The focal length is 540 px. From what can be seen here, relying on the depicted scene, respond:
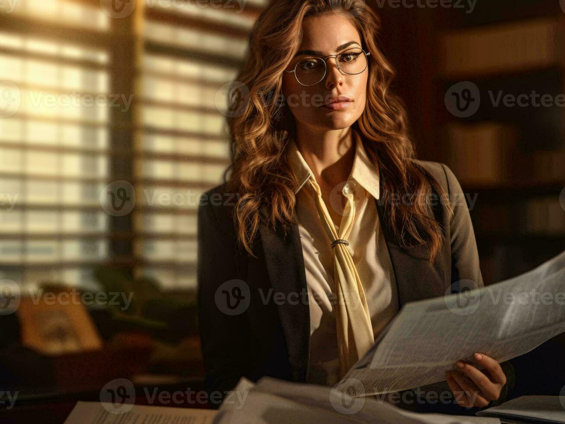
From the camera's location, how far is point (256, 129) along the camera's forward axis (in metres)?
1.24

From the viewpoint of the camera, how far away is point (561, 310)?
709 millimetres

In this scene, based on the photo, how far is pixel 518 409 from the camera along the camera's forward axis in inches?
28.3

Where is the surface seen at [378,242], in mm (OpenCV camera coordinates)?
(208, 65, 1172)

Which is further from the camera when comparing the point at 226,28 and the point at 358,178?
the point at 226,28

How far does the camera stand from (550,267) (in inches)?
25.5

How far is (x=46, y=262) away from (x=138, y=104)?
0.77 metres

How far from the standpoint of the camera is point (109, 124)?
7.79 ft

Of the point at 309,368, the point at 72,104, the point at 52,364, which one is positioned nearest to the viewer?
the point at 309,368

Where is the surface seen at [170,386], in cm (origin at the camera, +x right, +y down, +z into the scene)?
(-34, 54, 170)

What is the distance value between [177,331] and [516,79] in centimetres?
193

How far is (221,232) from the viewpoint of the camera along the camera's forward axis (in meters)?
1.23

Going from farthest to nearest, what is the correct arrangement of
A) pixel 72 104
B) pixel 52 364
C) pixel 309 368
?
1. pixel 72 104
2. pixel 52 364
3. pixel 309 368

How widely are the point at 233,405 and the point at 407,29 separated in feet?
8.16

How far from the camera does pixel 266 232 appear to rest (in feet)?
3.77

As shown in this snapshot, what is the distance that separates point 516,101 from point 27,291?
227cm

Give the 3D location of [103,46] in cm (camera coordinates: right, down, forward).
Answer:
(-76, -70, 236)

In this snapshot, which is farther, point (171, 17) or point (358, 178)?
point (171, 17)

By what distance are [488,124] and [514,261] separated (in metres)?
0.66

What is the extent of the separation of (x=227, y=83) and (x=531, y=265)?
1659 millimetres

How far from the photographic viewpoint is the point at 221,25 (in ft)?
8.26

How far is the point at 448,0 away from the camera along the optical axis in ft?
8.64

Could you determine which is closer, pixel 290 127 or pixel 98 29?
pixel 290 127
